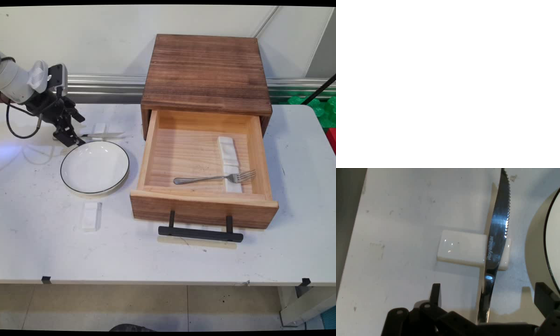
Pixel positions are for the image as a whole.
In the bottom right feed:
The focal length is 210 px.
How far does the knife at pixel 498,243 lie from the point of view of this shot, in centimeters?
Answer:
21.4
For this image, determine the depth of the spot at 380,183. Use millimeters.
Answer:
267
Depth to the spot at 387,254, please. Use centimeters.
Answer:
24.7
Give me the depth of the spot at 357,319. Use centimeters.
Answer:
23.9
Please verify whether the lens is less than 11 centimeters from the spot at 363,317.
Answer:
no
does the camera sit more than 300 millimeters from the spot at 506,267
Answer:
no
